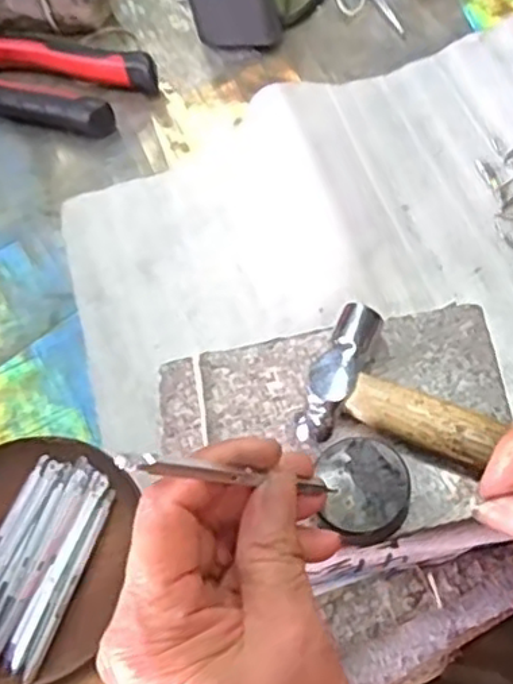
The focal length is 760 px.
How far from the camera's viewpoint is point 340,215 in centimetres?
42.0

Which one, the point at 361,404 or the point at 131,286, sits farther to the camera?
the point at 131,286

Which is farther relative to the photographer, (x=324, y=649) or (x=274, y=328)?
(x=274, y=328)

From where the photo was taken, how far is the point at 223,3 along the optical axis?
479 mm

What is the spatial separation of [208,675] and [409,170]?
32.0 centimetres

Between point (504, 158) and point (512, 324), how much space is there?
0.364 ft

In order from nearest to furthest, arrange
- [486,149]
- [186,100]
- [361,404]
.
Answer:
[361,404] < [486,149] < [186,100]

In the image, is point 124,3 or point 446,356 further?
point 124,3

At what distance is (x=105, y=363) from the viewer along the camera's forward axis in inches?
16.41

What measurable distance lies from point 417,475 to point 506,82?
284 millimetres

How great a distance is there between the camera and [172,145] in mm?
480

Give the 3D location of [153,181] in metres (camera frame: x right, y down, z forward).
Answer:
(-0.061, -0.095, 0.468)

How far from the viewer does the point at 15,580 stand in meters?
0.355

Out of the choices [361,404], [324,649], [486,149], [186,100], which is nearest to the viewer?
[324,649]

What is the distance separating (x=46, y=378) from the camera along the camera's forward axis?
1.373 feet

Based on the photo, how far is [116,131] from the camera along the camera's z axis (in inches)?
19.44

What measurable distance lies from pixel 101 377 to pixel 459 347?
7.60 inches

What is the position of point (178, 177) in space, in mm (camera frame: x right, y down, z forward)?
(-45, -98, 466)

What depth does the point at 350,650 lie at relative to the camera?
1.073 ft

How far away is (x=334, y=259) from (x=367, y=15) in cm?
19.8

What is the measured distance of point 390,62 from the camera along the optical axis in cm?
49.2

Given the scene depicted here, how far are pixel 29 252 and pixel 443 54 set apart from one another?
0.282 metres

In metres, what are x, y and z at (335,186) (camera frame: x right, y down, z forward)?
(0.044, -0.086, 0.424)
